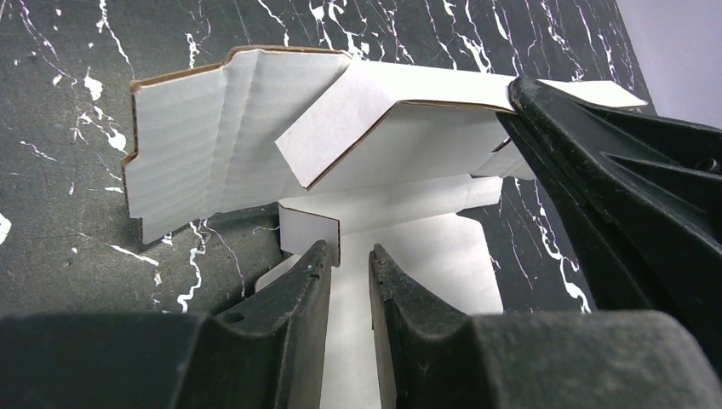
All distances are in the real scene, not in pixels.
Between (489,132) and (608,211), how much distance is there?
7.7 cm

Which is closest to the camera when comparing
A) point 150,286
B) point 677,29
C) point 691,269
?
point 691,269

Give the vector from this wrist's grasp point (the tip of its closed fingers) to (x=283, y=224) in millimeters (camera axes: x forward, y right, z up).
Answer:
(13, -29, 10)

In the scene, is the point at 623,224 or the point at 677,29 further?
the point at 677,29

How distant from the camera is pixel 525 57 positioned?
33.9 centimetres

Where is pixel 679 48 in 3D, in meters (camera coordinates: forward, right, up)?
(0.512, 0.456, 0.223)

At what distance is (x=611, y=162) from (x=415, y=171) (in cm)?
8.9

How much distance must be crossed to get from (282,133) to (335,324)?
97 mm

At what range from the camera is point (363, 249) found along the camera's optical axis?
7.50 inches

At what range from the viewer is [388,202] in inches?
7.71

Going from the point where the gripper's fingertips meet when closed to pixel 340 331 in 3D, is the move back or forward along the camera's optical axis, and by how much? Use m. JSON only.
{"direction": "forward", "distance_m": 0.023}

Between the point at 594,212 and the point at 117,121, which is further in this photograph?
the point at 117,121

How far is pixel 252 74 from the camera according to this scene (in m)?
0.093

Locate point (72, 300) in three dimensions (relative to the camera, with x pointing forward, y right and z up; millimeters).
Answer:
(123, -95, -31)

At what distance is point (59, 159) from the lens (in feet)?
0.422

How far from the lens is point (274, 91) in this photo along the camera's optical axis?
10.0 cm

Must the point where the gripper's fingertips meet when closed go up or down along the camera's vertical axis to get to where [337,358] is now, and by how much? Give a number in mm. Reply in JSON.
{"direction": "down", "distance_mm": 51}

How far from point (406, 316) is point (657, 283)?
0.079 metres

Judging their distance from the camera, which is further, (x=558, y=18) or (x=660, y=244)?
(x=558, y=18)

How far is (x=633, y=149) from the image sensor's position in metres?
0.125

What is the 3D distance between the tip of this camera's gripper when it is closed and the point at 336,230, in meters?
0.011

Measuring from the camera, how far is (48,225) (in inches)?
4.85

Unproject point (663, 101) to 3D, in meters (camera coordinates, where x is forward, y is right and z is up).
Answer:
(0.535, 0.455, 0.156)

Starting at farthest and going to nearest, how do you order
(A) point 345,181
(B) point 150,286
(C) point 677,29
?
(C) point 677,29
(A) point 345,181
(B) point 150,286

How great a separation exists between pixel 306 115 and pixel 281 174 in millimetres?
40

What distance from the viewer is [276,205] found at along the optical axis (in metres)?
0.171

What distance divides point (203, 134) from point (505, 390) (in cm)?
9.5
